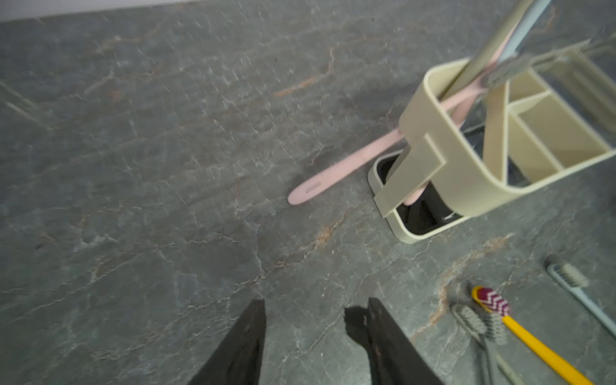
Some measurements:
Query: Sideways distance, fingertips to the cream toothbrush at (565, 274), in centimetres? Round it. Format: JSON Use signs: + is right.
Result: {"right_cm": 22}
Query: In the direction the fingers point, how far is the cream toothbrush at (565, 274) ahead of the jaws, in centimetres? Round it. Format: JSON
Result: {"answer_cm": 7}
